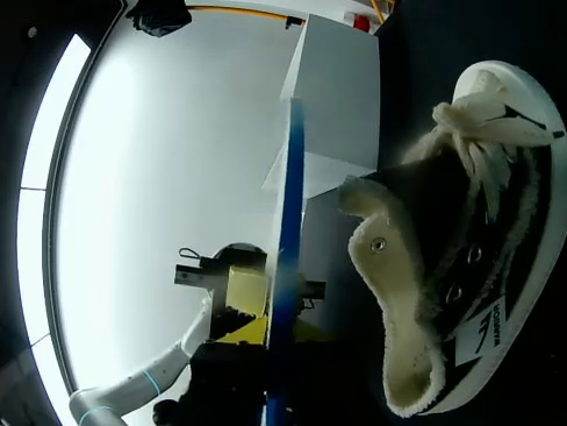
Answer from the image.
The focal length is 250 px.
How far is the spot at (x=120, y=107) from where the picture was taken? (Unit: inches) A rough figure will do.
53in
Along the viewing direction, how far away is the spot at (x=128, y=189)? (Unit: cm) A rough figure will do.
139cm
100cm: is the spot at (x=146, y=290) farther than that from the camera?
Yes
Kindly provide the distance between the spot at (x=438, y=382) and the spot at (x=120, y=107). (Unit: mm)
1951mm
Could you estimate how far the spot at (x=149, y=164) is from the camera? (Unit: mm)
1405mm
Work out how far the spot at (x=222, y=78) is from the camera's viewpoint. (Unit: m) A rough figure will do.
1.41m
